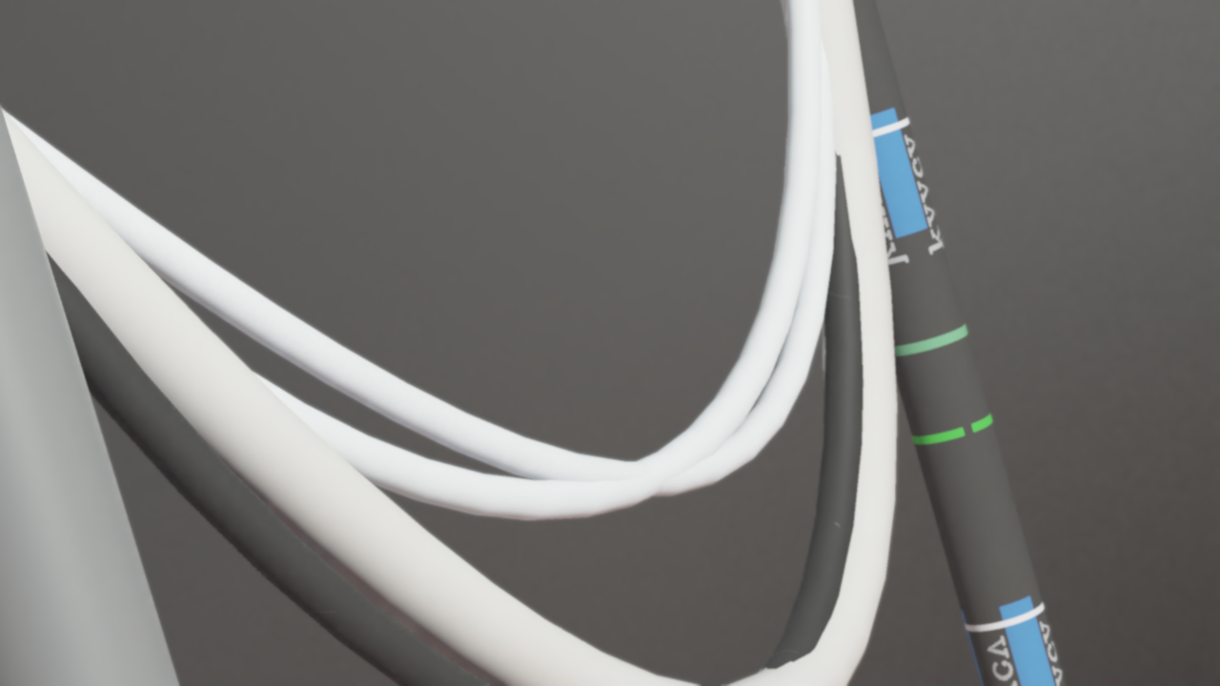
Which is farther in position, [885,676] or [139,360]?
[885,676]

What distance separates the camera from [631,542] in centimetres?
118.1

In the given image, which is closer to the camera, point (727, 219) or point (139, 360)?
point (139, 360)

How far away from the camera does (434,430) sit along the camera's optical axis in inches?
22.34

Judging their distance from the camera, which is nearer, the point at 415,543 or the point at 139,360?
the point at 139,360

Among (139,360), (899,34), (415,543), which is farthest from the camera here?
(899,34)

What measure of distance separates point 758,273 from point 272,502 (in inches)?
25.70

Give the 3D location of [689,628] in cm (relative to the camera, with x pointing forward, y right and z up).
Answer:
(118.5, 2.5, -8.8)

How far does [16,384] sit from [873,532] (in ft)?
0.84

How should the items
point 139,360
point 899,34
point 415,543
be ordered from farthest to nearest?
point 899,34 → point 415,543 → point 139,360

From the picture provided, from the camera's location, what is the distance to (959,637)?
118.7 centimetres

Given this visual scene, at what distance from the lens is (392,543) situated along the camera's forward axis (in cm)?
54.2

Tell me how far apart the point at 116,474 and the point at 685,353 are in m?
0.18

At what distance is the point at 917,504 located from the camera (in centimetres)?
118.2

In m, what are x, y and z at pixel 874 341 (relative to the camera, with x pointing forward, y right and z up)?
(0.705, 0.049, 0.000)

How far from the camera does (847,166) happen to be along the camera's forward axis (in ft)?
2.34

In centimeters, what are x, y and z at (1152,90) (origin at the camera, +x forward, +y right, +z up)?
(116.8, 16.6, 7.7)

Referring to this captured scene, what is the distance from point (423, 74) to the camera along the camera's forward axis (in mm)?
1162

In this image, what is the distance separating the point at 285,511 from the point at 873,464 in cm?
19.0

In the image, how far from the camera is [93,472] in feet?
1.54

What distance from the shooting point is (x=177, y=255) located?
0.51m

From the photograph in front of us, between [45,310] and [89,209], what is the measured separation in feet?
0.09

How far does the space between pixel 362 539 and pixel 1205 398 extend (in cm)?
67.8
